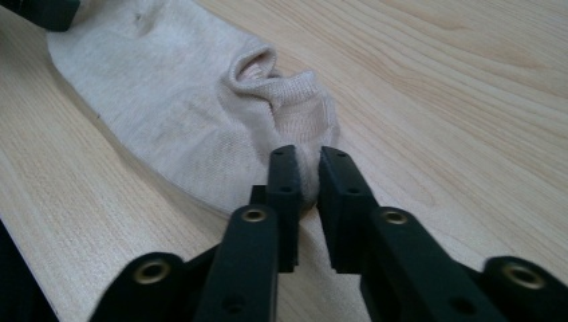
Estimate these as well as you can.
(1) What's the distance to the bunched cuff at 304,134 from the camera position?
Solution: Looks like 118mm.
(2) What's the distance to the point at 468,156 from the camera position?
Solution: Looks like 142mm.
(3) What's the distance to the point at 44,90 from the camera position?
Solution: Looks like 157mm.
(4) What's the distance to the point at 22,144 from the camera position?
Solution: Looks like 139mm.
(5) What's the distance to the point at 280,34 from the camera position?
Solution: Looks like 186mm.
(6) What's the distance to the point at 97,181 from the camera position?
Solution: Looks like 130mm.
